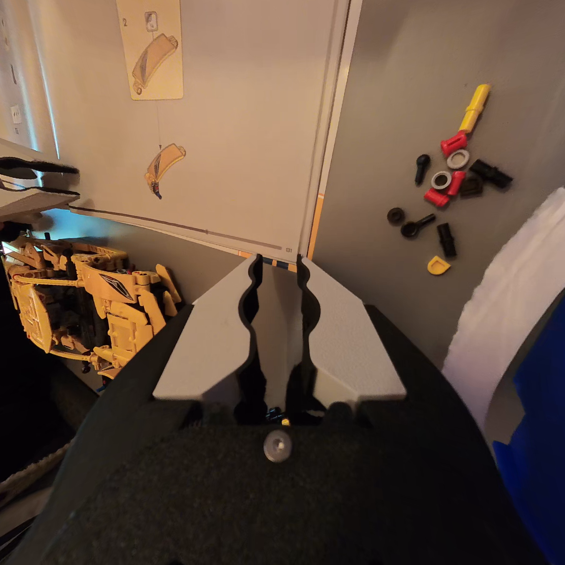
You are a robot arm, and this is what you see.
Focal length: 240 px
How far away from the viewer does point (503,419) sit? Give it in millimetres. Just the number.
122

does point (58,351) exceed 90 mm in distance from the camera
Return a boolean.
true

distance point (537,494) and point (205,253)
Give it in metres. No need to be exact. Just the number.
0.20

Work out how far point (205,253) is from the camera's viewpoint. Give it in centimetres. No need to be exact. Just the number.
19

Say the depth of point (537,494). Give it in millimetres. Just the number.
72

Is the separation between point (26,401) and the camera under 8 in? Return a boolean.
false

